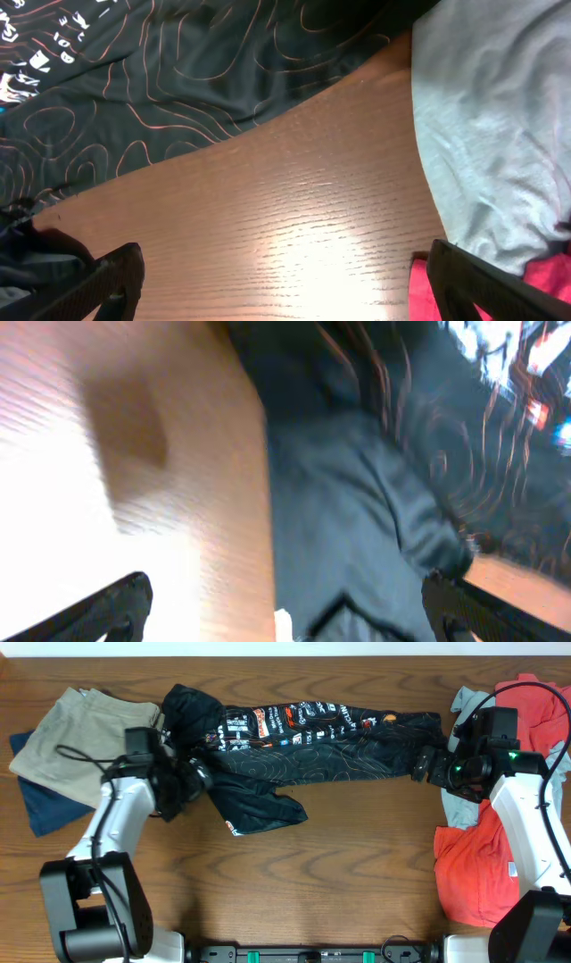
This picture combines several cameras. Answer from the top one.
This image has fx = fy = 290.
Q1. What left/right and up/down correction puts the grey-blue shirt at pixel <491, 117> dead ahead of the jaws?
A1. 5.2 in to the right; 0.8 in up.

Q2. How far past the fingertips, in the pointing direction, is the grey-blue shirt at pixel <491, 117>?
A2. 4.2 in.

